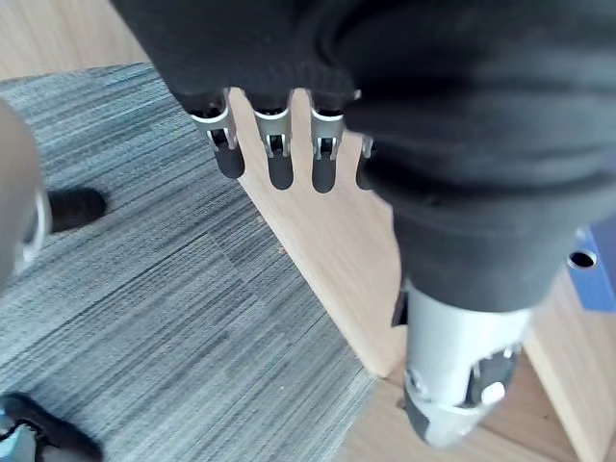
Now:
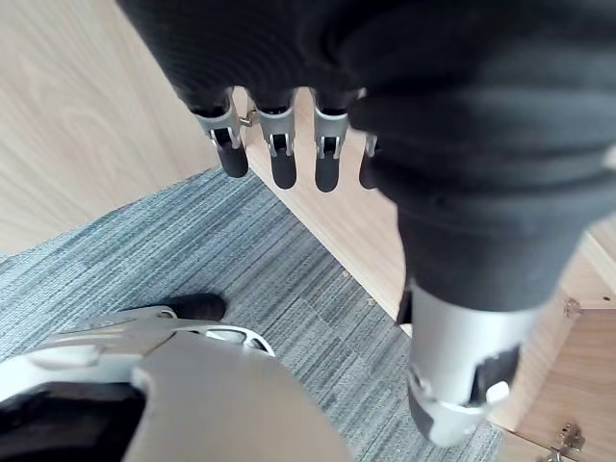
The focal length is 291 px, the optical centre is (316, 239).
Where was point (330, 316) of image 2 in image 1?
[237, 257]
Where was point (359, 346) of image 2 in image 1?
[261, 289]
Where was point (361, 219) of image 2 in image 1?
hidden
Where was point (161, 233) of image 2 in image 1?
[46, 128]
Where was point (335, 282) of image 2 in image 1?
[248, 225]
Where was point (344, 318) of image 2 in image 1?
[250, 261]
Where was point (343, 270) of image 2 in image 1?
[258, 216]
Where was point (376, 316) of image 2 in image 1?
[284, 265]
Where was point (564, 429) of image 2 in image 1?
hidden
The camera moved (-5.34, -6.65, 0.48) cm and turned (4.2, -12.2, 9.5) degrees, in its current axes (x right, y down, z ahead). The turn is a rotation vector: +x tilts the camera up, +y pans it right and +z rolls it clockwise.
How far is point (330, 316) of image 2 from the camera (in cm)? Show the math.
Match in image 1: (237, 257)
Lens distortion: small
With the camera's turn undone = (237, 257) rotated by (-4.2, 12.2, -9.5) degrees = (306, 285)
Shift in y = 285 − 316 = -31 px
Pixels from centre = 285 − 239 = 46 px
Depth = (focal length × move down − pixels from centre × move ahead) ÷ shift = (291 × (-6.65) − 46 × 0.48) ÷ (-31) = (-1935.15 − 22.08) ÷ (-31) = -1957.23 ÷ (-31) = 63.1 cm
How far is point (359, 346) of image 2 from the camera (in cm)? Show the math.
Match in image 1: (261, 289)
Lens distortion: small
With the camera's turn undone = (261, 289) rotated by (-4.2, 12.2, -9.5) degrees = (334, 314)
Shift in y = 314 − 346 = -32 px
Pixels from centre = 314 − 239 = 75 px
Depth = (focal length × move down − pixels from centre × move ahead) ÷ shift = (291 × (-6.65) − 75 × 0.48) ÷ (-32) = (-1935.15 − 36) ÷ (-32) = -1971.15 ÷ (-32) = 61.6 cm
